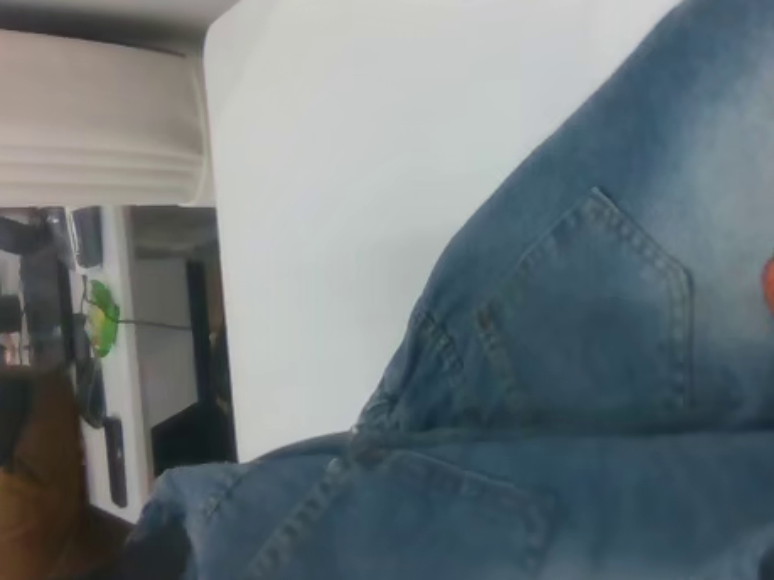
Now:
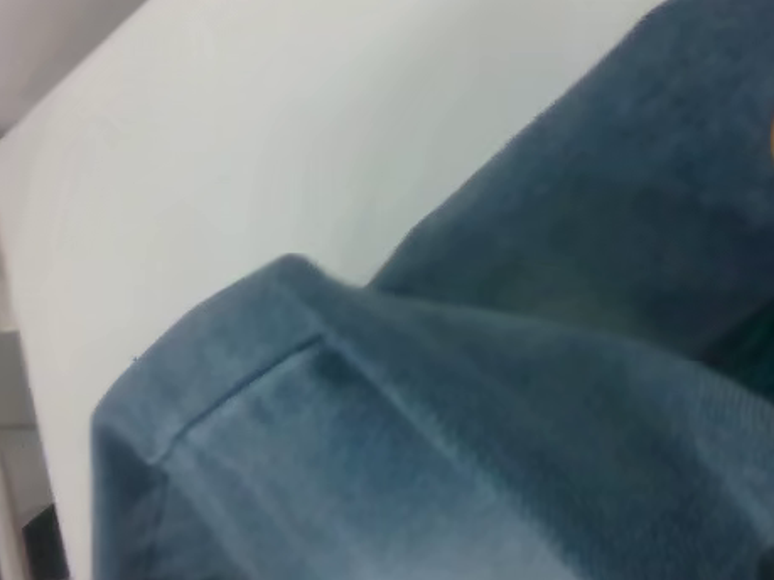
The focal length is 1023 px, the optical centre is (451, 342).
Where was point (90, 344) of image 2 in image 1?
[287, 197]
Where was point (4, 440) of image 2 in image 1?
[143, 336]
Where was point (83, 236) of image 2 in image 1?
[298, 95]
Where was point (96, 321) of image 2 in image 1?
[298, 173]
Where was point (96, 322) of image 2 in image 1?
[298, 175]
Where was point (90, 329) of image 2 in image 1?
[290, 183]
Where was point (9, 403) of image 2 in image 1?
[152, 302]
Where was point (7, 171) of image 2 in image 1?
[225, 42]
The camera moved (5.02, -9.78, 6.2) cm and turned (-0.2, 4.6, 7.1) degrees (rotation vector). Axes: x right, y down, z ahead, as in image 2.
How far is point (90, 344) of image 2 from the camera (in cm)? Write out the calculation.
In image 1: (287, 197)
Lens distortion: small
Without the rotation = (287, 197) rotated by (0.2, -4.6, -7.1) degrees = (184, 218)
Parallax in y = 218 - 344 = -126 px
Pixels from centre = 218 - 342 = -124 px
Depth = (focal length · move down - pixels from centre · move ahead) / parallax = (1023 · (-9.78) - (-124) · 6.2) / (-126) = (-10004.94 - (-768.8)) / (-126) = -9236.14 / (-126) = 73.3 cm
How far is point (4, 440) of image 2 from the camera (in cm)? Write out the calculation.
In image 1: (143, 336)
Lens distortion: small
Without the rotation = (143, 336) rotated by (0.2, -4.6, -7.1) degrees = (53, 377)
Parallax in y = 377 - 440 = -63 px
Pixels from centre = 377 - 342 = 35 px
Depth = (focal length · move down - pixels from centre · move ahead) / parallax = (1023 · (-9.78) - 35 · 6.2) / (-63) = (-10004.94 - 217) / (-63) = -10221.94 / (-63) = 162.3 cm
